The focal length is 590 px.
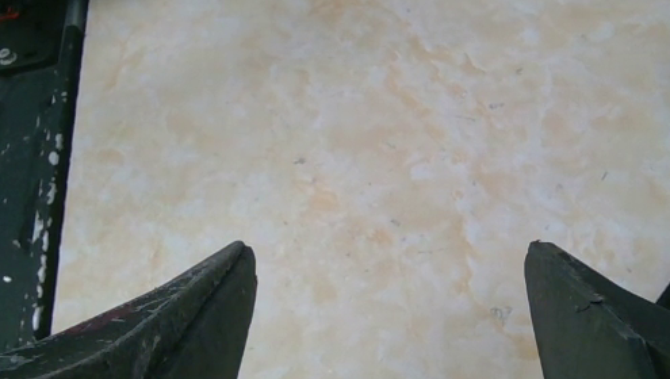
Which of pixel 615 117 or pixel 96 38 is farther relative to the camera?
pixel 96 38

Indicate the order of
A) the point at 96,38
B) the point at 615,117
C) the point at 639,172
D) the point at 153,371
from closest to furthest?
the point at 153,371, the point at 639,172, the point at 615,117, the point at 96,38

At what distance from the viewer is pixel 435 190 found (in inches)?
15.01

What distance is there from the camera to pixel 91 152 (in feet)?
1.48

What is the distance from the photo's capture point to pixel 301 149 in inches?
16.52

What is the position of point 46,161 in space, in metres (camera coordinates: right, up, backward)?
(-0.207, 0.021, -0.453)

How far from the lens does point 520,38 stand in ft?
1.44

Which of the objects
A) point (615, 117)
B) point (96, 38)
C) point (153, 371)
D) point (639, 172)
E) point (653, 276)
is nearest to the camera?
point (153, 371)

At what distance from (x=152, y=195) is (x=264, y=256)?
9.8cm

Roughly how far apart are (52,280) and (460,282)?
260mm

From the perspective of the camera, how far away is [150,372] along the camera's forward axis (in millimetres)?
92

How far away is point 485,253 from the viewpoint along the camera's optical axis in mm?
351

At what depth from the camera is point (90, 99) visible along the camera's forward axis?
0.48 metres

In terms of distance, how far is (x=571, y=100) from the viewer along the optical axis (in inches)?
15.69

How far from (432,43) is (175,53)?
21.0cm

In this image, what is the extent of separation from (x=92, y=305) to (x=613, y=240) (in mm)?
323

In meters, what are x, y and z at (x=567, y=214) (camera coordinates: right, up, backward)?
(0.147, -0.016, -0.354)

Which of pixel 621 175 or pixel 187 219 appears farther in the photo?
pixel 187 219

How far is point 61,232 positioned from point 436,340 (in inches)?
10.30

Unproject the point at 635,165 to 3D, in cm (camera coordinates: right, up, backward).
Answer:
(19.8, 1.5, -36.3)

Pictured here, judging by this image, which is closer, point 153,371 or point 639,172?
point 153,371

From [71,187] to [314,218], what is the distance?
18.0 cm

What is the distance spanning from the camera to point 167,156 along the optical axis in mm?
437
